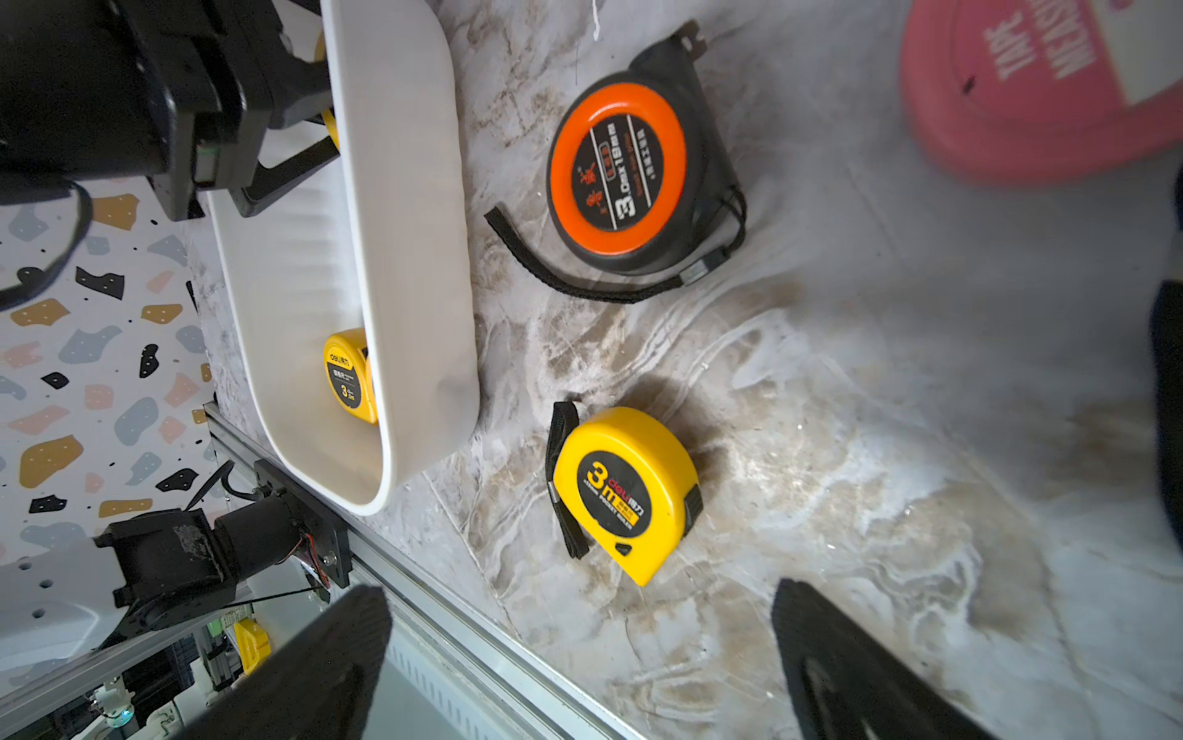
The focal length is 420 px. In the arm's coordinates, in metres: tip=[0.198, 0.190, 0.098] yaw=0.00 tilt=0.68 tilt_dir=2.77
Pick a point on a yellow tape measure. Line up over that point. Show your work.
Yellow tape measure: at (624, 488)
Spot straight below the gripper: (717, 464)
Offset right in the image ≈ -0.026 m
Offset up in the image ≈ -0.007 m
Image right, in the arm's axes = (cos(yaw), sin(yaw)) = (cos(0.00), sin(0.00)) = (1.000, 0.000)
Image up, in the arm's axes = (-sin(yaw), cos(yaw)) = (0.000, 1.000)
Move = offset right × image right + offset up × image up = -0.026 × (1.000, 0.000) + (-0.007) × (0.000, 1.000) = (-0.026, -0.007) m
Target = tip + move = (0.198, 0.190) + (-0.026, -0.007) = (0.172, 0.183) m
Length of the move = √((-0.026)² + (-0.007)²) = 0.027 m
Lined up to begin with (within 0.02 m)? 0.027 ≥ 0.02, so no
